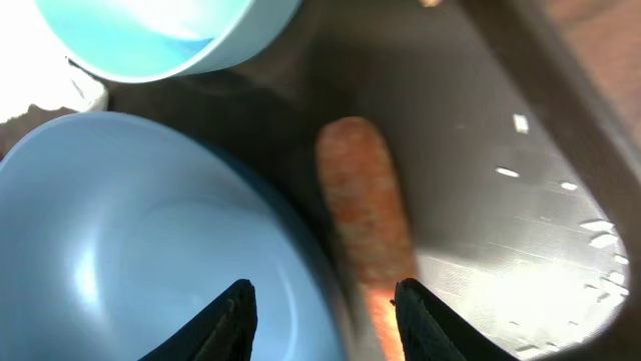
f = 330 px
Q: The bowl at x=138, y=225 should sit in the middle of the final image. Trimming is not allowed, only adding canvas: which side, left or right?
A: left
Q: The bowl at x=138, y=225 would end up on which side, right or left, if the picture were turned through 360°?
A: left
